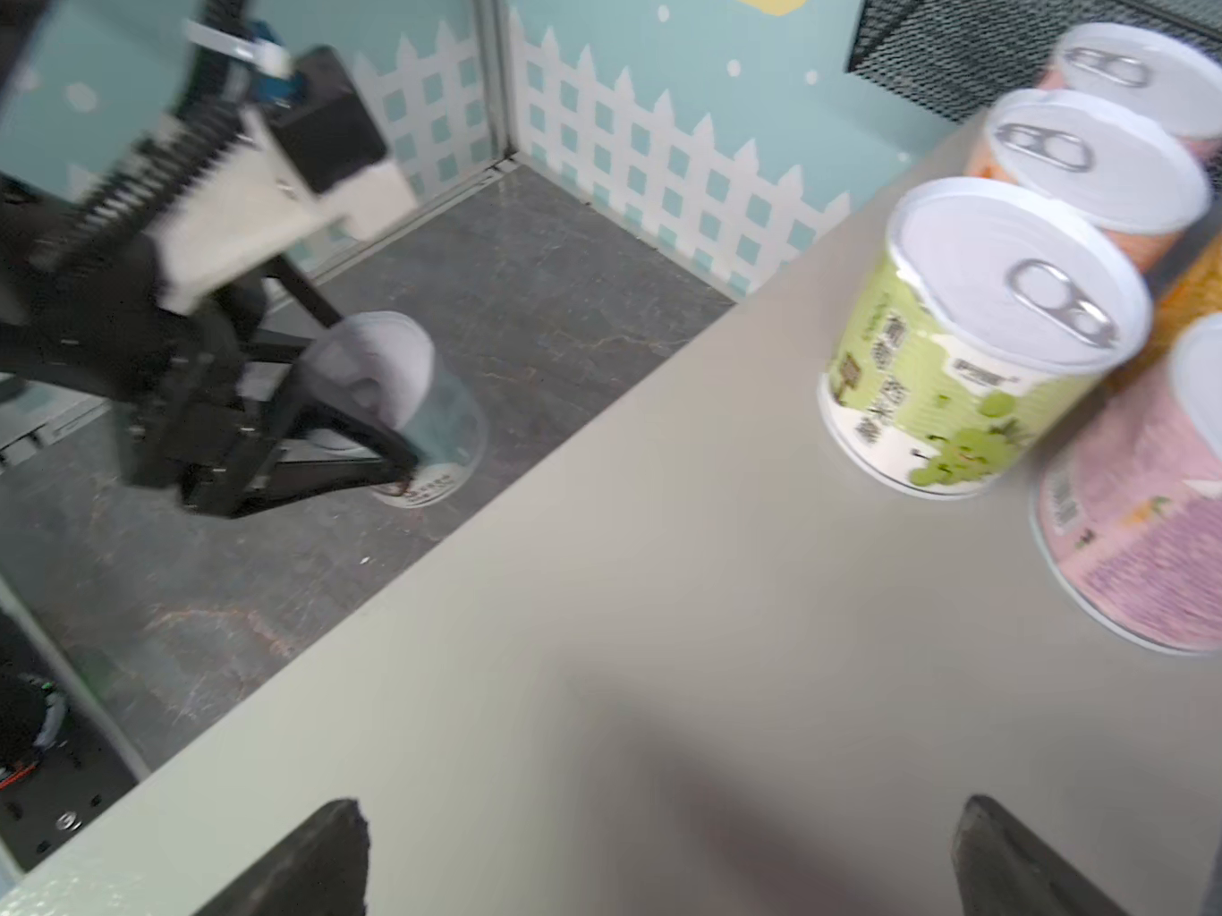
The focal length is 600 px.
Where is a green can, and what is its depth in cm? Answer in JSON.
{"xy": [959, 358], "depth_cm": 16.2}
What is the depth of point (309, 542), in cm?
54.4
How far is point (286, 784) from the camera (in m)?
0.144
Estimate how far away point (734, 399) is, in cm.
21.7
